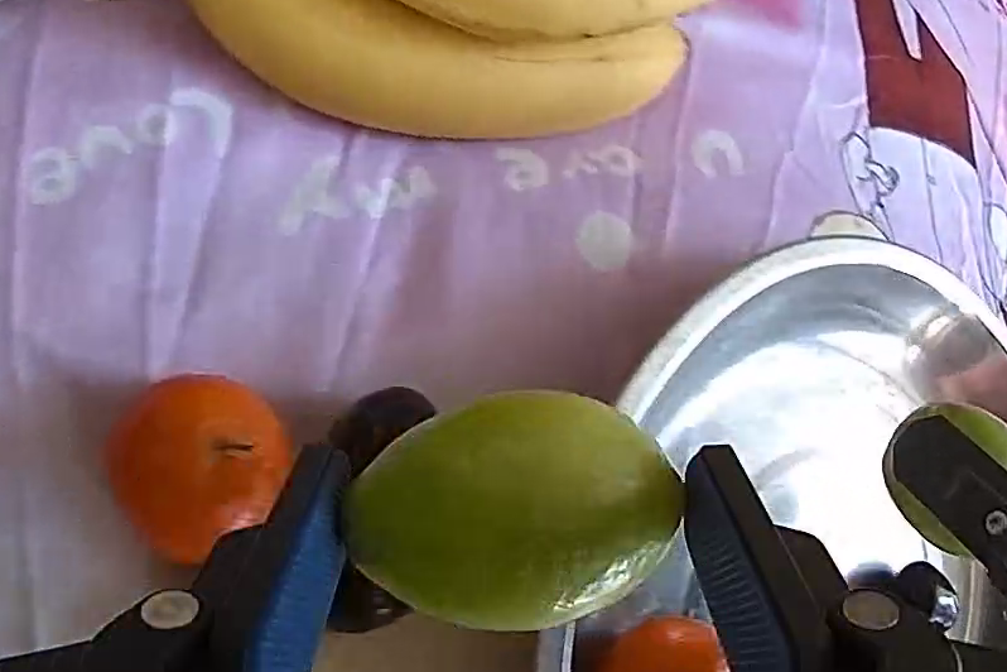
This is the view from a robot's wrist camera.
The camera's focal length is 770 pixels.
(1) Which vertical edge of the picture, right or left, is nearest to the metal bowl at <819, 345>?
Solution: Right.
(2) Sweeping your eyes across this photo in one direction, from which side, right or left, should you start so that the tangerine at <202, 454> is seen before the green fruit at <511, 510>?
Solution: Left.
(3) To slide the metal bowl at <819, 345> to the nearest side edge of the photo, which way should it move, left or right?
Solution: Right.
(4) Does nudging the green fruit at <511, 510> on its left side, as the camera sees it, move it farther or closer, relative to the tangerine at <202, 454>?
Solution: Farther.
